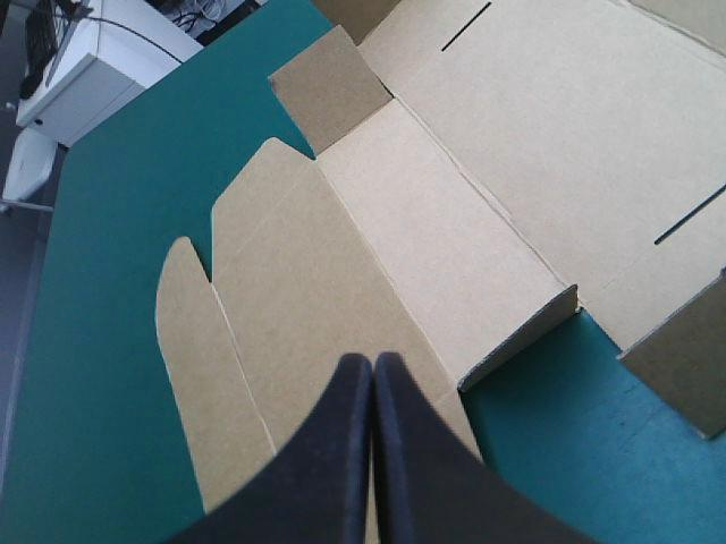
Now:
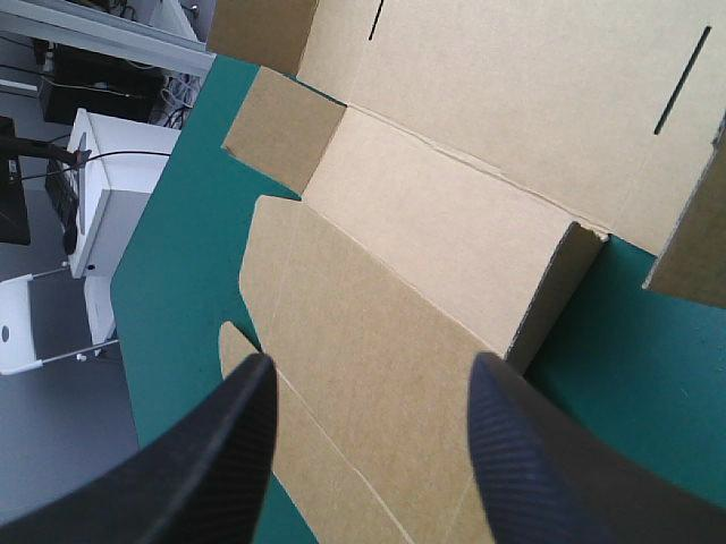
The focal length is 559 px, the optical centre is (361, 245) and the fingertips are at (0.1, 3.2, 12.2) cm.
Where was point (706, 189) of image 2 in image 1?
[699, 303]
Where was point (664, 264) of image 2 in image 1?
[640, 347]
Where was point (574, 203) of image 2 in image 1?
[562, 270]
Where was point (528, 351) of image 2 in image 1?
[478, 375]
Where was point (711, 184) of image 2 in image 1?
[706, 301]
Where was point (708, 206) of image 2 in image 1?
[695, 316]
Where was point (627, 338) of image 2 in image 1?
[559, 397]
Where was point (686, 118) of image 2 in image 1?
[686, 242]
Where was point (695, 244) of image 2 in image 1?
[671, 341]
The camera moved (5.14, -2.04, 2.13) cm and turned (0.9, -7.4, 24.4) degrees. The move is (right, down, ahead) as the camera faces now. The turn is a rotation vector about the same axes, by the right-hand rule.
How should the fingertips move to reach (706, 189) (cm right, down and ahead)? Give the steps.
In image 1: (699, 303)
Lens distortion: small
With the camera's turn undone = (699, 303) rotated by (-0.9, 7.4, -24.4) degrees = (799, 143)
Disparity in x = 799 − 706 = 93 px
Pixels from centre = 799 − 361 = 438 px
Depth = (focal length × move right − pixels from centre × move ahead) / disparity = (559 × 5.14 − 438 × 2.13) / 93 = (2873.26 − 932.94) / 93 = 1940.32 / 93 = 20.9 cm
Right of the camera ≈ 12.7 cm
Down from the camera ≈ -2.1 cm
Offset = (right, down, depth) − fingertips = (12.7, -2.1, 20.9) − (0.1, 3.2, 12.2) = (12.6, -5.3, 8.7) cm
Between the fingers? no
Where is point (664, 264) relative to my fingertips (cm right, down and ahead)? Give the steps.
In image 1: (640, 347)
Lens distortion: small
With the camera's turn undone = (640, 347) rotated by (-0.9, 7.4, -24.4) degrees = (757, 214)
Disparity in x = 757 − 664 = 93 px
Pixels from centre = 757 − 361 = 396 px
Depth = (focal length × move right − pixels from centre × move ahead) / disparity = (559 × 5.14 − 396 × 2.13) / 93 = (2873.26 − 843.48) / 93 = 2029.78 / 93 = 21.8 cm
Right of the camera = (x − centre x) × depth / focal length = (664 − 361) × 21.8 / 559 = 11.8 cm
Down from the camera = (y − centre y) × depth / focal length = (264 − 245) × 21.8 / 559 = 0.7 cm
Offset = (right, down, depth) − fingertips = (11.8, 0.7, 21.8) − (0.1, 3.2, 12.2) = (11.7, -2.5, 9.6) cm
Between the fingers? no
